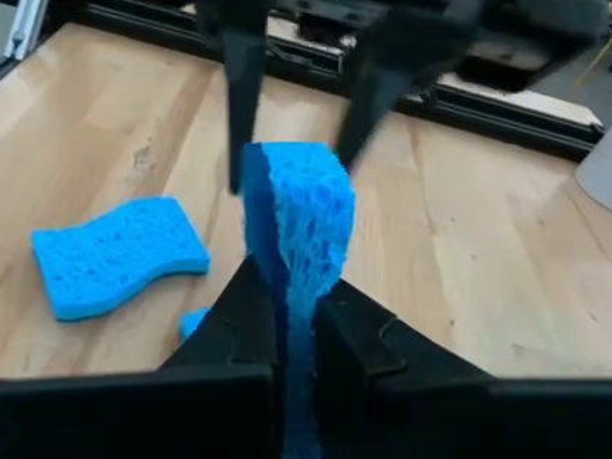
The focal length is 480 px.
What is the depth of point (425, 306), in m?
0.358
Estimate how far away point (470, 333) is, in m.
0.348
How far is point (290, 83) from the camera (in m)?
0.575
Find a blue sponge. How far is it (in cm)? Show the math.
Pixel: (102, 258)
Edges: (45, 280), (195, 232)
Span in pixels = sqrt((195 - 45)**2 + (280 - 232)**2) = 157 px
Actual span ~ 10.2 cm
Depth = focal length * actual span / span in pixels = 480 * 10.2 / 157 = 31.2 cm
